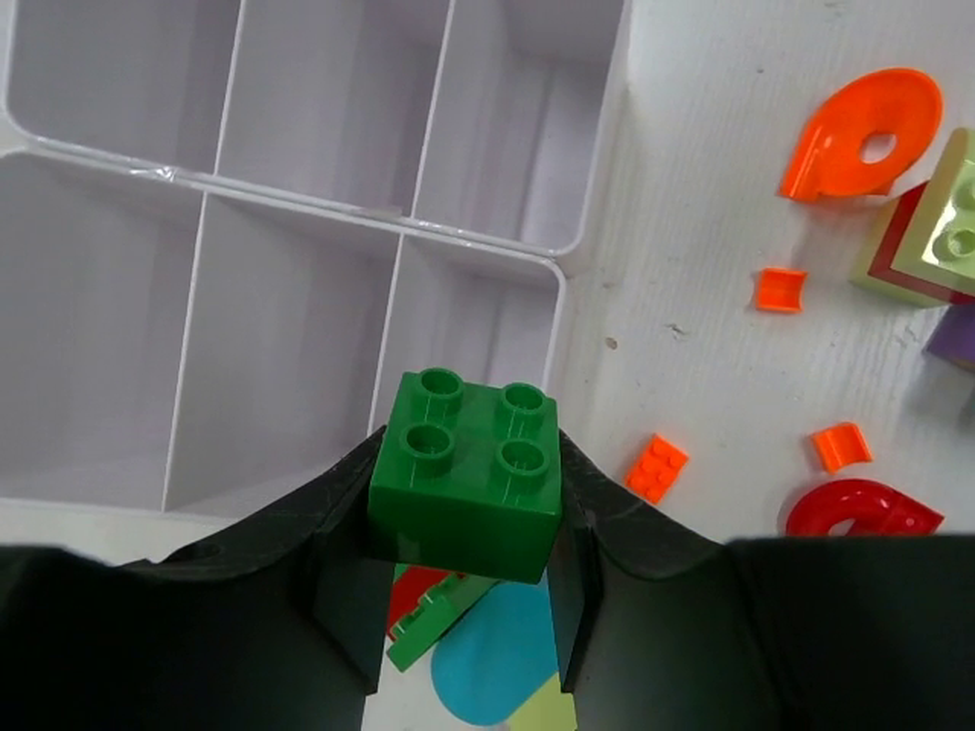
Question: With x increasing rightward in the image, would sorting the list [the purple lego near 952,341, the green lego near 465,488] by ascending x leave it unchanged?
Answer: no

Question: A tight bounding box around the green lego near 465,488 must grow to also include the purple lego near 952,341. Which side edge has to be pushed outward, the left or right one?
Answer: right

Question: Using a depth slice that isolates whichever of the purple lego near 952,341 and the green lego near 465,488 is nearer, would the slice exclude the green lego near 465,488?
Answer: no

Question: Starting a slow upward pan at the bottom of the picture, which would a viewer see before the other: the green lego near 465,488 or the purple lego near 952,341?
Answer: the green lego

